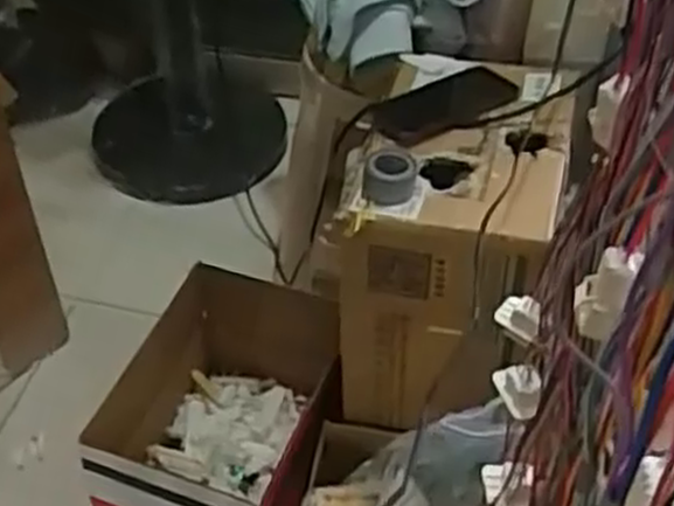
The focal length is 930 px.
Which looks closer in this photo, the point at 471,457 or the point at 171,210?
the point at 471,457

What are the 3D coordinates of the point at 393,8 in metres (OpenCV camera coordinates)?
(0.078, -0.345, 1.331)

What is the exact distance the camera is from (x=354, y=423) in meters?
1.171

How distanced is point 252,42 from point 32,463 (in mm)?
1097

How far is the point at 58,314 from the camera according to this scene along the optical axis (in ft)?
4.734

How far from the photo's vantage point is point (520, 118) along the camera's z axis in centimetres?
106.0

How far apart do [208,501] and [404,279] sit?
13.89 inches

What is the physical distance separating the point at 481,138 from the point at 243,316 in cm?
46.7

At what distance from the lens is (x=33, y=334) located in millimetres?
1431

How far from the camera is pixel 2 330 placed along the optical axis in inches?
55.43

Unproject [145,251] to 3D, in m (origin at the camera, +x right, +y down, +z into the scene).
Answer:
(-0.383, -0.002, 1.831)

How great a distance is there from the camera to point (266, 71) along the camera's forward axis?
2.097m

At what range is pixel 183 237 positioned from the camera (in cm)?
182.0

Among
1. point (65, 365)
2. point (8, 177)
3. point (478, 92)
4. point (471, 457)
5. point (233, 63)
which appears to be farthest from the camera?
point (233, 63)

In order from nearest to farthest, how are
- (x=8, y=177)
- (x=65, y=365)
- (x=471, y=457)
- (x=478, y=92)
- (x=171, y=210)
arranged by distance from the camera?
(x=471, y=457) < (x=478, y=92) < (x=8, y=177) < (x=65, y=365) < (x=171, y=210)

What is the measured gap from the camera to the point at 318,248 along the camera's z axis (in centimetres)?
154.1

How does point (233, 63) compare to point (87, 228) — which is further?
point (233, 63)

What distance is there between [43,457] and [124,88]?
1.034 meters

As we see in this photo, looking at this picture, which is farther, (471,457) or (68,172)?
(68,172)

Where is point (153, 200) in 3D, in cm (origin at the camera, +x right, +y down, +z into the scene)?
(-36.7, -10.5, 183.2)

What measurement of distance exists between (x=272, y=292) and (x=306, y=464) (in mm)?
267

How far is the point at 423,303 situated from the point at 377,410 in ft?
0.647

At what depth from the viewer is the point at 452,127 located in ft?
3.507
